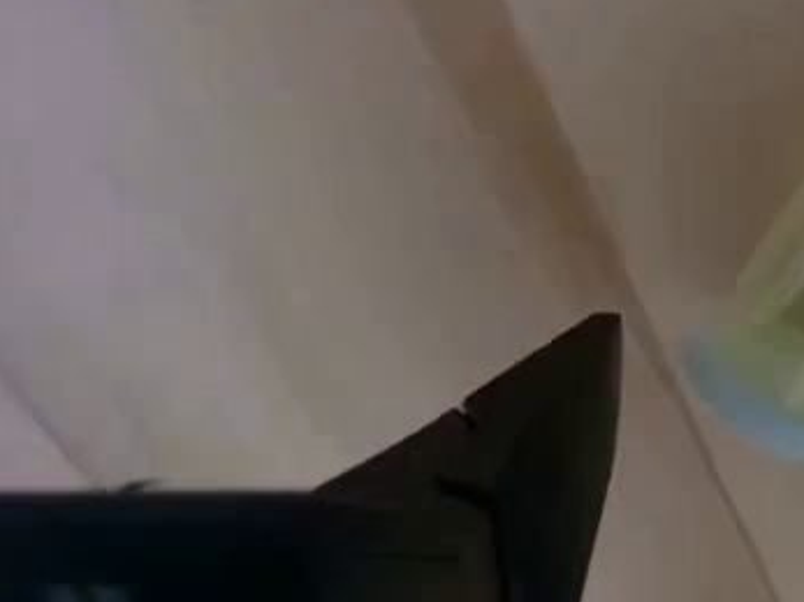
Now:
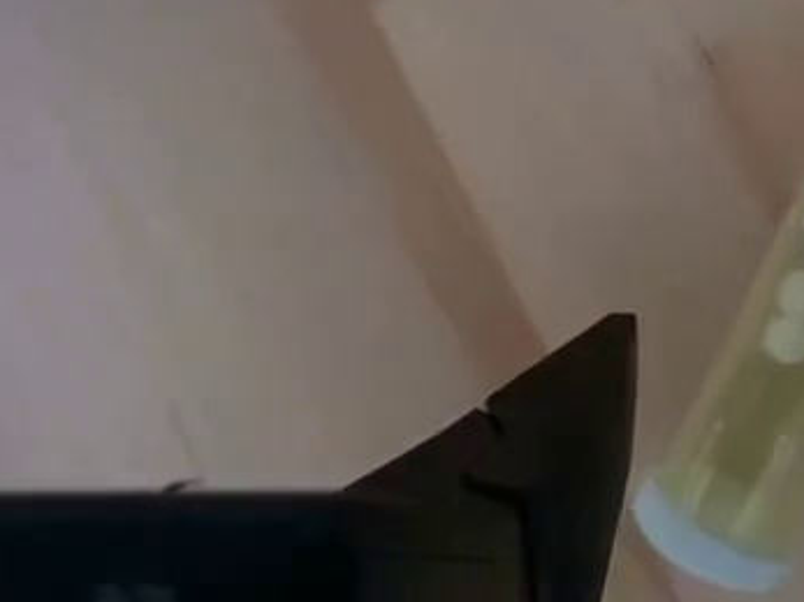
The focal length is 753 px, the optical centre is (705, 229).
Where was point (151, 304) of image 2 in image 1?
[81, 7]
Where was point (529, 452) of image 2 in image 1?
on the gripper
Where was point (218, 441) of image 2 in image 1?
[177, 170]
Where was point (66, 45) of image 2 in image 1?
out of view
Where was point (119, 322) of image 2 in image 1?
[48, 25]
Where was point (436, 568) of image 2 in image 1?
on the gripper
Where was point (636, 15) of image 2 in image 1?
out of view
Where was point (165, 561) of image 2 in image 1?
on the gripper
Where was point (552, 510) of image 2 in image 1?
on the gripper
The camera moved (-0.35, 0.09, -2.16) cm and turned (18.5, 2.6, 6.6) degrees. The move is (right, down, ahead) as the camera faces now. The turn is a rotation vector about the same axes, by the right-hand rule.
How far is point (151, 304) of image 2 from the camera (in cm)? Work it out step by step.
Same point in image 1: (81, 7)
Lens distortion: too large to triangulate
Depth by eye ≈ 14.3 cm
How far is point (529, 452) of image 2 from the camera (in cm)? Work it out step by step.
Same point in image 1: it moves with the camera, so can't triangulate
Depth by eye ≈ 6.6 cm
